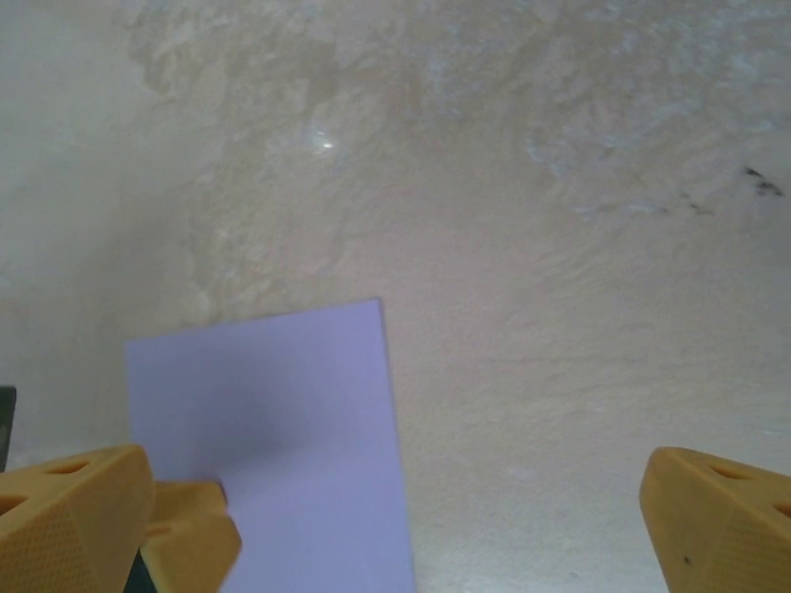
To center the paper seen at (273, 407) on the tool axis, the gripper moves 6.1 centimetres to the left and 8.6 centimetres down.
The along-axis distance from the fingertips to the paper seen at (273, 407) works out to 12.0 centimetres.
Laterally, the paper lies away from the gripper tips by 6.1 centimetres to the left.
